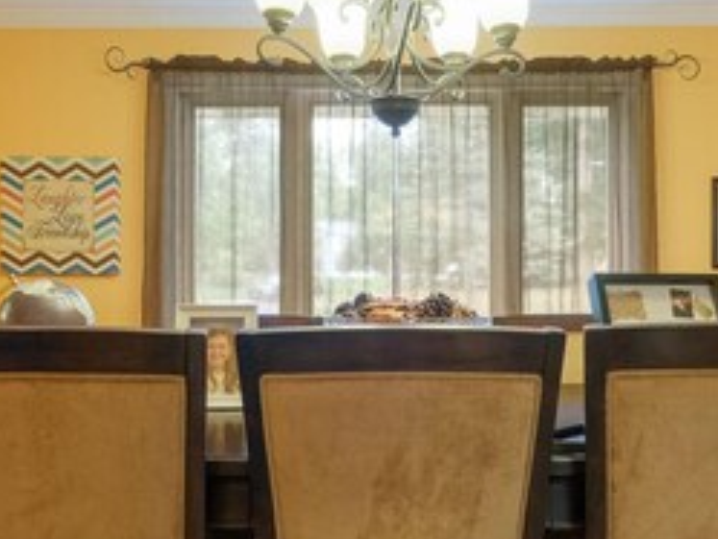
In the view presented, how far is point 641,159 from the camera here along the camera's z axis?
375 centimetres

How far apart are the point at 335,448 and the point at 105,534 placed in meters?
0.35

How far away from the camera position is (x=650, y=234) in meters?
3.71

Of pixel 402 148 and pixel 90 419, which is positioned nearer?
pixel 90 419

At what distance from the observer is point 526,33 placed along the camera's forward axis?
3902mm

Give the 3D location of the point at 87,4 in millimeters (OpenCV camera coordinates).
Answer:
(-1163, -1118, 3827)

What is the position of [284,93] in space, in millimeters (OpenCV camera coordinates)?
(-327, -746, 3832)

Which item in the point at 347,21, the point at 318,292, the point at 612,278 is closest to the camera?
the point at 347,21

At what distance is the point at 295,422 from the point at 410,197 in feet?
8.91

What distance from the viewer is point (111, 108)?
3.88 meters

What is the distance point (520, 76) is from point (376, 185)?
2.54ft

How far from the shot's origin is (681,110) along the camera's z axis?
3845mm

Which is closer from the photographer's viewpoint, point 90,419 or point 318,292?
point 90,419

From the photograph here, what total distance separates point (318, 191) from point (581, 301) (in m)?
1.24

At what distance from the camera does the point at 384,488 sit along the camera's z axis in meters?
1.16

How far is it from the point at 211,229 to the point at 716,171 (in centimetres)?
223

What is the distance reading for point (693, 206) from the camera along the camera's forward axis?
12.5 feet

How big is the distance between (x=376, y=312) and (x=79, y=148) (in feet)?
8.09

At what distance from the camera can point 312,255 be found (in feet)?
12.4

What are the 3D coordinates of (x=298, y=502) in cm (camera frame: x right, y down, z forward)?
(-9, 33, 117)

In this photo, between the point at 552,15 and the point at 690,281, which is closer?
the point at 690,281

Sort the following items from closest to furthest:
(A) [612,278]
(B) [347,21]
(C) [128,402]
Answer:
(C) [128,402], (B) [347,21], (A) [612,278]

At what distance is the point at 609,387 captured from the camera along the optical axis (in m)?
1.15
